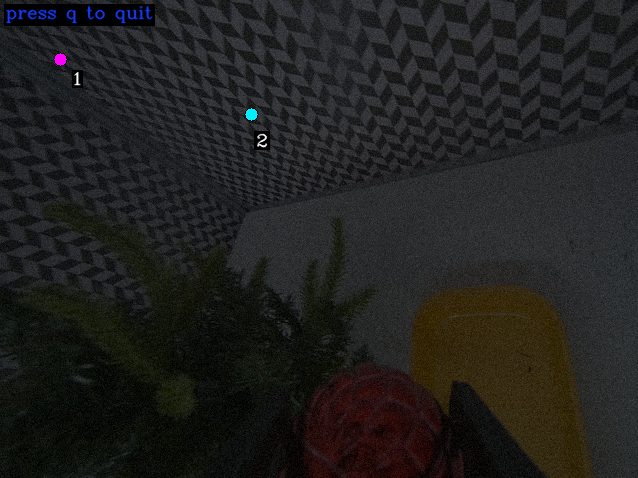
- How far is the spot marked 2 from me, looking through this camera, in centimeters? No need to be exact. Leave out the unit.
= 54
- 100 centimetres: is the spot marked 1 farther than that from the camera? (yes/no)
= No
